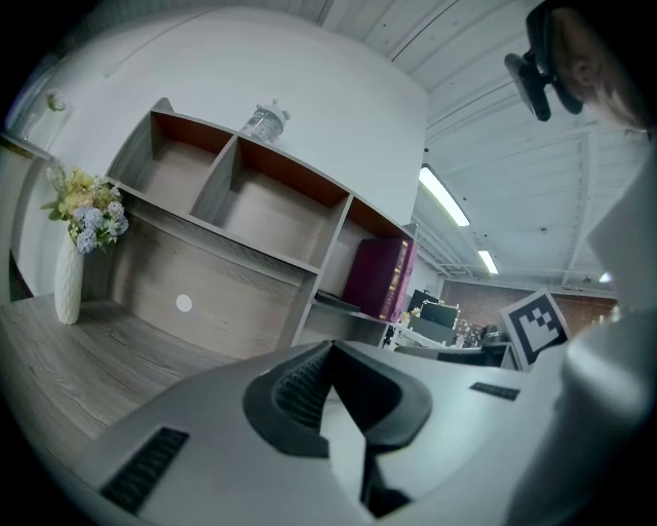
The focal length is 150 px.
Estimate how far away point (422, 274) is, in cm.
404.0
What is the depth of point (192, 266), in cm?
33.7
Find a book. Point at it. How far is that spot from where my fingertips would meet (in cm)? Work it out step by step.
Where the fingertips would meet: at (338, 334), depth ≈ 11.0 cm
Book: at (375, 276), depth ≈ 41.9 cm
Ahead = object depth − fingertip depth = 41.9 − 11.0 = 30.9 cm
Right of the fingertips ≈ 12.3 cm
Down from the fingertips ≈ -1.6 cm
Distance = √(ahead² + right² + down²) = √(30.9² + 12.3² + (-1.6)²) = 33.3 cm
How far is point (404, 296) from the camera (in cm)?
40.4
